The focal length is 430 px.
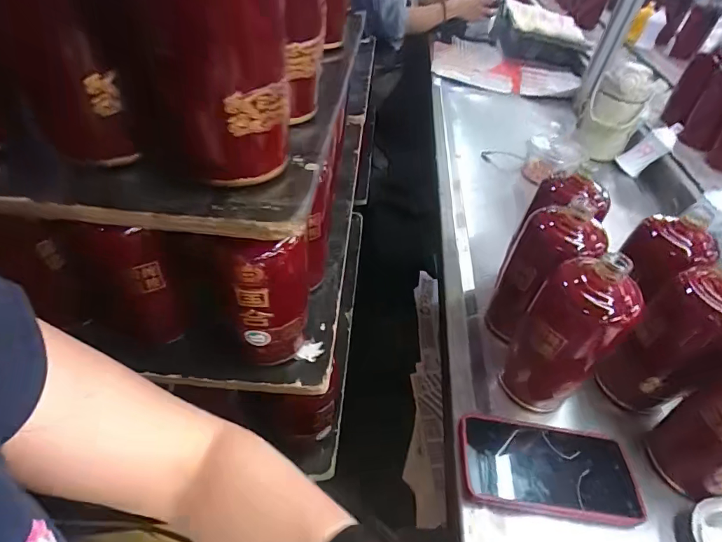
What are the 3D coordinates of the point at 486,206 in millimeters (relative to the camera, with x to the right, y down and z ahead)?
(265, -135, 903)

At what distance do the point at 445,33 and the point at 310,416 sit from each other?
1.548 meters

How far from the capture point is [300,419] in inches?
19.98

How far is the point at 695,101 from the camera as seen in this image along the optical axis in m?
0.994

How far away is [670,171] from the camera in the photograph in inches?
36.98

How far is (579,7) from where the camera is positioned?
5.706 ft

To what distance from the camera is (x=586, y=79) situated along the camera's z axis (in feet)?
3.740

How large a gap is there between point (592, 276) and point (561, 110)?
0.917m

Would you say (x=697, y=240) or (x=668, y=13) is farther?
(x=668, y=13)

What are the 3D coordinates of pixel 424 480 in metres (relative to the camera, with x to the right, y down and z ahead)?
(0.095, 0.316, 0.646)

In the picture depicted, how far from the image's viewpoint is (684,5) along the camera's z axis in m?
1.604

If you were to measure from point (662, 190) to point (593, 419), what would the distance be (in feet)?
2.230

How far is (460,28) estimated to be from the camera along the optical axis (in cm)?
154.5

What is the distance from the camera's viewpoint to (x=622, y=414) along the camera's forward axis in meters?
0.473

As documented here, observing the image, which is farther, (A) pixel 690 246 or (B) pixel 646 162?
(B) pixel 646 162

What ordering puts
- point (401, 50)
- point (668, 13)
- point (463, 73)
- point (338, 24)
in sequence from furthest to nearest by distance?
point (668, 13), point (401, 50), point (463, 73), point (338, 24)

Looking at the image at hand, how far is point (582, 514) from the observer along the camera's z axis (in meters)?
0.386

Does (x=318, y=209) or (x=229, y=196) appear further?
(x=318, y=209)

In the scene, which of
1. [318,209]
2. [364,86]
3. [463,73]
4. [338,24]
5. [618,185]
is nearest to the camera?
[318,209]

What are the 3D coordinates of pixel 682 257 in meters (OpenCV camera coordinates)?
(0.345, -0.014, 0.458)

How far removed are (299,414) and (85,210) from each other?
0.326 metres

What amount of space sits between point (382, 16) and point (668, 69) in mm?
1243

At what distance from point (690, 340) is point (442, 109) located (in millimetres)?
814
